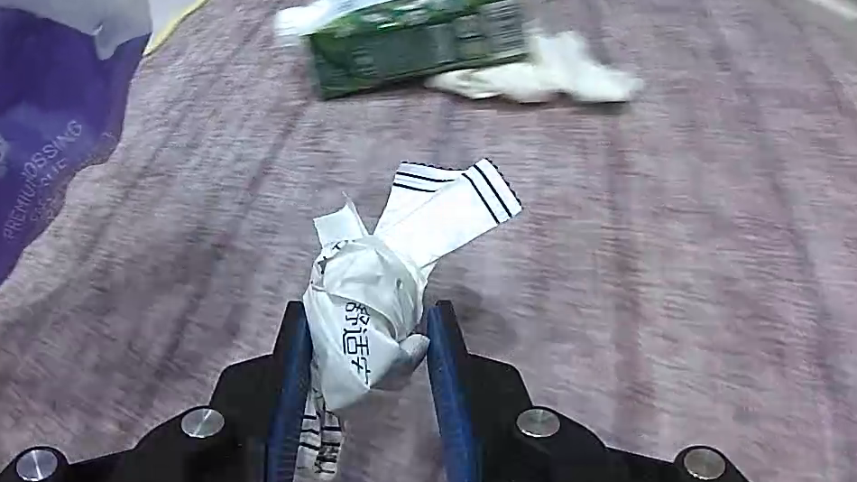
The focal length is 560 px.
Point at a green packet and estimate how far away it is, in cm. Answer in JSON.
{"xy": [452, 16], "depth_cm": 26.3}
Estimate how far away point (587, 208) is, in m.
0.219
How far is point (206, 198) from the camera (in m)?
0.263
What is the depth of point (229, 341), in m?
0.199
